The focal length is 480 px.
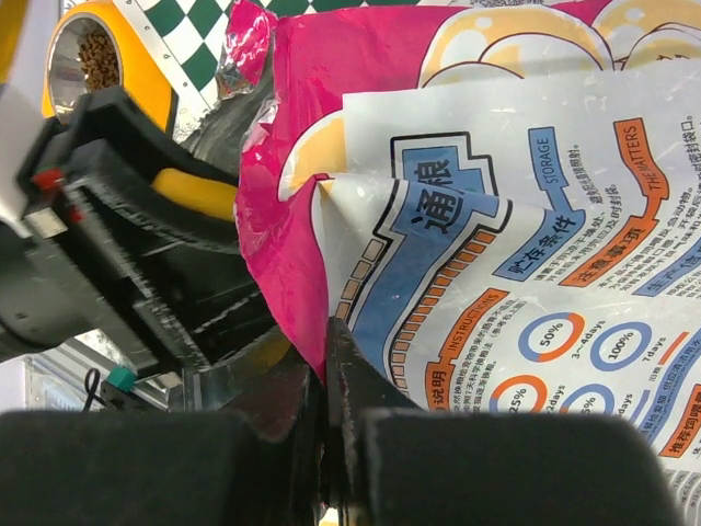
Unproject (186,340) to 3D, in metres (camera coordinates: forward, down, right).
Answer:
(0.187, 0.031, -0.066)

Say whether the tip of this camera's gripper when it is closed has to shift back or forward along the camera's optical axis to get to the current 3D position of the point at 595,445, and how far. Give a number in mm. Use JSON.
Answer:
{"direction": "back", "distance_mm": 116}

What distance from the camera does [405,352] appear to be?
0.572 feet

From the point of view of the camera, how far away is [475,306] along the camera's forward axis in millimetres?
178

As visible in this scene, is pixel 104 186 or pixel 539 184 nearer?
pixel 104 186

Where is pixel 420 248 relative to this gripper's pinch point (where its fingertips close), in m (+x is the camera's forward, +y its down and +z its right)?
(0.013, -0.025, 0.031)

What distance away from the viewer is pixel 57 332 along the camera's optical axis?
0.18 m

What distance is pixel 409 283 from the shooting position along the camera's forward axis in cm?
16.6

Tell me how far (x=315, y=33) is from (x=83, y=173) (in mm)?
93

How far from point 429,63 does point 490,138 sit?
0.113 ft

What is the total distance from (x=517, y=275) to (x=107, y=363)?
24.93 inches

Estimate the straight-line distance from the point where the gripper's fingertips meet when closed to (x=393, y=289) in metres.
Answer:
0.03

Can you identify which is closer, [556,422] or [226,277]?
[556,422]

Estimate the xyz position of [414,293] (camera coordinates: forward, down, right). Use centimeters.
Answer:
(16.8, 1.1, 2.2)

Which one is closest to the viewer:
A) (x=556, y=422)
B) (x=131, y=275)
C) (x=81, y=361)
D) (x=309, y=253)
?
(x=556, y=422)

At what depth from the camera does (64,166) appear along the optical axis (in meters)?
0.14

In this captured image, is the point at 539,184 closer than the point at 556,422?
No

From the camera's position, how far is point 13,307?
0.549 ft

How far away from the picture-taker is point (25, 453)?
0.101ft

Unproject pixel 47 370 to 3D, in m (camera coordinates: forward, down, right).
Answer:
(0.721, 0.171, -0.481)

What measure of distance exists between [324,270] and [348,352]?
3.7 cm

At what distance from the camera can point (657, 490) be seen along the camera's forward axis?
31 millimetres

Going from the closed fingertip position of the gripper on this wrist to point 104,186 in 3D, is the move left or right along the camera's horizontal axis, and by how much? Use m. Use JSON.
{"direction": "left", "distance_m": 0.070}

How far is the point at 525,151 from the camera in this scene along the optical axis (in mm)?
172

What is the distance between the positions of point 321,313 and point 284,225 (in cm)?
2.8

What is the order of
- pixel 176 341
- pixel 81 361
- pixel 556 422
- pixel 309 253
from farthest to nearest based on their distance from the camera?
pixel 81 361 → pixel 176 341 → pixel 309 253 → pixel 556 422

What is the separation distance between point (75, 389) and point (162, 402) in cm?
19.4
